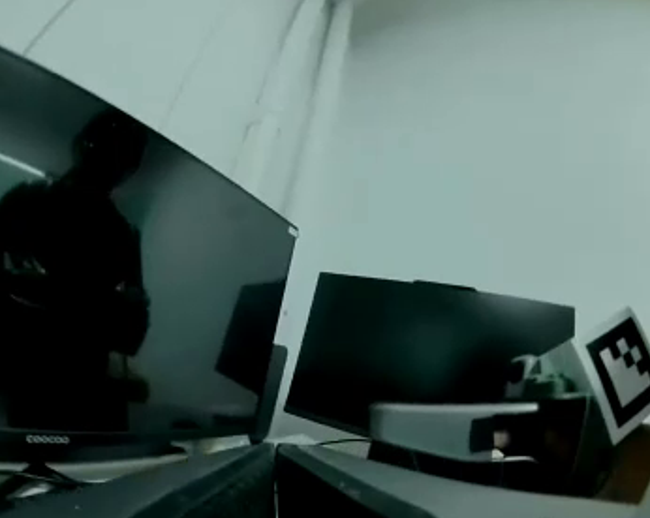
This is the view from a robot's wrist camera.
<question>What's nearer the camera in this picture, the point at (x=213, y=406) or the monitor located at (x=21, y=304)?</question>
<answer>The monitor located at (x=21, y=304) is the nearer one.</answer>
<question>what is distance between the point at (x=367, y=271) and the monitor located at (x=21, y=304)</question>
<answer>They're about 32.3 in apart.</answer>
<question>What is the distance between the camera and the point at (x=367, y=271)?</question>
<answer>34.6 in.</answer>
